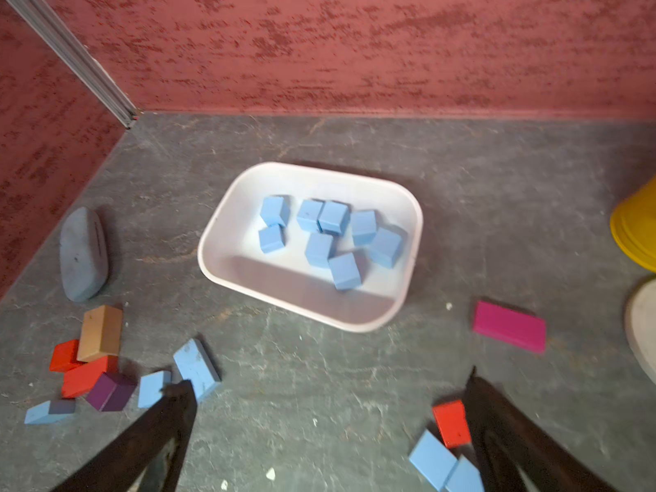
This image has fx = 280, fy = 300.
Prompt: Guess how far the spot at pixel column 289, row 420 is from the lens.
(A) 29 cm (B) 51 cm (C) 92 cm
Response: (A)

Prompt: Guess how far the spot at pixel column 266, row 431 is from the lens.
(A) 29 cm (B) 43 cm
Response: (A)

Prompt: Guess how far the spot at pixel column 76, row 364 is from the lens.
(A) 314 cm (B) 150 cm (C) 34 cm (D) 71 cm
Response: (C)

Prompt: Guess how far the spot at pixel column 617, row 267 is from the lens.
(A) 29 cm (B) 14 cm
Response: (A)

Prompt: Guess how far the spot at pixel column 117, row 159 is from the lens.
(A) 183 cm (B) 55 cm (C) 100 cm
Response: (B)

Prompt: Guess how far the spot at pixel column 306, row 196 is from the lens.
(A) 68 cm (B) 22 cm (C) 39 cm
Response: (C)

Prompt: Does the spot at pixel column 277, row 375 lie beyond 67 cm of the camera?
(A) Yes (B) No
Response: (B)

